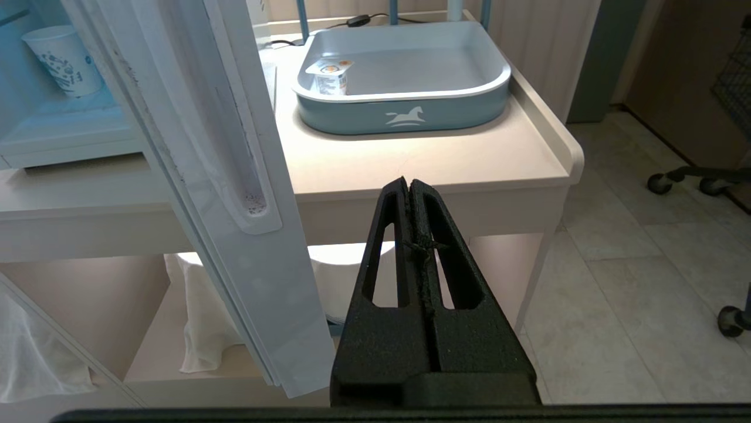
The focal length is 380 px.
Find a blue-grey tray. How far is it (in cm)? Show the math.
Location: (405, 111)
Opposite edges: (291, 85), (511, 71)
Size in pixels = sqrt((511 - 291)**2 + (85 - 71)**2) = 220 px
Real size ~ 32.9 cm
Depth = focal length * real size / size in pixels = 380 * 32.9 / 220 = 56.8 cm
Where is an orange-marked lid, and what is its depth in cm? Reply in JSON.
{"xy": [331, 76], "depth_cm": 57.9}
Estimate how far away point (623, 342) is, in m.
1.238
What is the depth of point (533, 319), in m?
1.296
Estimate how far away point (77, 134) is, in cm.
49.8
